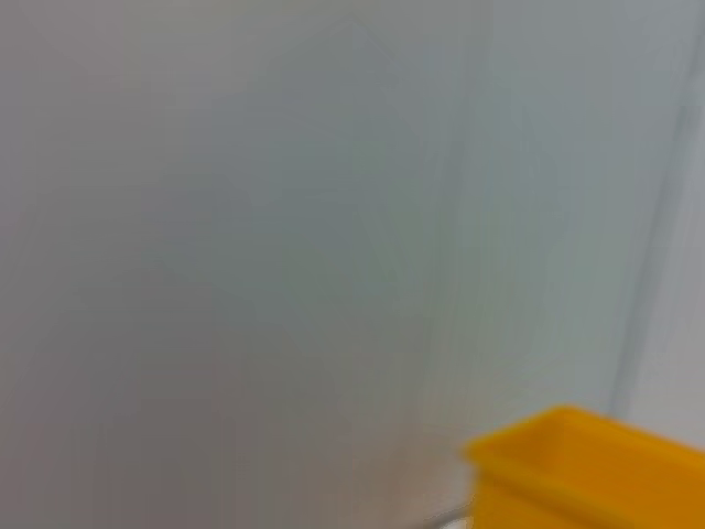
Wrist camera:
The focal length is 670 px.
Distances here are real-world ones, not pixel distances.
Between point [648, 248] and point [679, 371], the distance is 5.9 inches.
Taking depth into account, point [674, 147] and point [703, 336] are 8.5 inches apart.
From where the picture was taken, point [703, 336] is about 29.4 inches away.
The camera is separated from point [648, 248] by 28.4 inches.
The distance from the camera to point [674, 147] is 27.3 inches.
